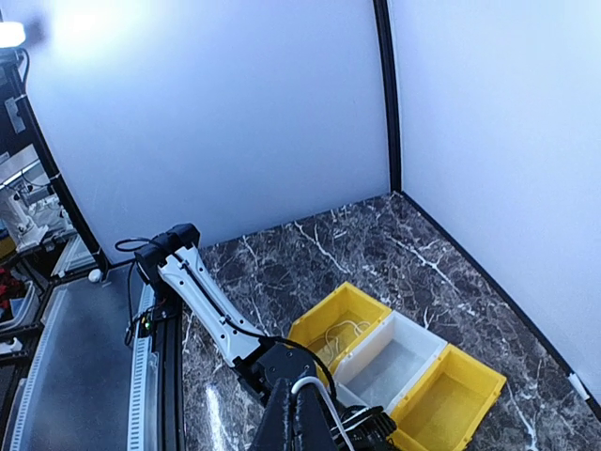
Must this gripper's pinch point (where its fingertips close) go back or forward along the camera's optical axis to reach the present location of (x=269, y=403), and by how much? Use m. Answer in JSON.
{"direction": "back", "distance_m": 0.019}

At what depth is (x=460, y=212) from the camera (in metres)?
0.745

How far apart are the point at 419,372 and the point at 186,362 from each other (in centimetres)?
46.7

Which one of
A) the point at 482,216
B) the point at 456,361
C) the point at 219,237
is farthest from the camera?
the point at 219,237

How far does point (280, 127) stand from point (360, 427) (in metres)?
0.780

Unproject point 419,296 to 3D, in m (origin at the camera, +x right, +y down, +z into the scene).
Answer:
(0.280, 0.153, 0.658)

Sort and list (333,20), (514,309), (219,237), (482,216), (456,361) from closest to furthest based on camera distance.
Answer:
(456,361) → (514,309) → (482,216) → (333,20) → (219,237)

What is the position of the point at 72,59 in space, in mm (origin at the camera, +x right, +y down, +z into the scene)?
(-562, -427, 618)

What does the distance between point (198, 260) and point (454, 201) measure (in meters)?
0.645

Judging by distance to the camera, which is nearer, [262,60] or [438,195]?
[262,60]

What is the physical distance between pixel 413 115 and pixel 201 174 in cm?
62.5

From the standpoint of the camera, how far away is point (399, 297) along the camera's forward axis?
0.668 meters

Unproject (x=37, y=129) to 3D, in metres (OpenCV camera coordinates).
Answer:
(-0.695, -0.265, 0.661)

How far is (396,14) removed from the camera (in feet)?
2.304

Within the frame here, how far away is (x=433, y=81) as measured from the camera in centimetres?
67.6

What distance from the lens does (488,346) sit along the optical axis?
1.688ft

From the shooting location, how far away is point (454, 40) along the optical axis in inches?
21.37

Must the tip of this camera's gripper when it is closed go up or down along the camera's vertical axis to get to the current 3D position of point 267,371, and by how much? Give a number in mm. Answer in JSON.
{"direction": "down", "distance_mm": 111}

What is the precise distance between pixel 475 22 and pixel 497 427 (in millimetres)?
727

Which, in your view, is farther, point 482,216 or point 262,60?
point 262,60

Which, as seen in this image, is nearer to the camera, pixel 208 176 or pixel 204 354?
pixel 204 354

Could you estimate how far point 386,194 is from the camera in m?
1.013

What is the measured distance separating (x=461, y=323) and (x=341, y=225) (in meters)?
0.448

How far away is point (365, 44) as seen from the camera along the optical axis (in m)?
0.797

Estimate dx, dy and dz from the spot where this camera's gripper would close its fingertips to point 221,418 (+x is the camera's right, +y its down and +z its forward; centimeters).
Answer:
(-12.9, 29.9, 41.5)

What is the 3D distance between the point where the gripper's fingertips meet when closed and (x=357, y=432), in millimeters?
228

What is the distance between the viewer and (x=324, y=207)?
1.050 metres
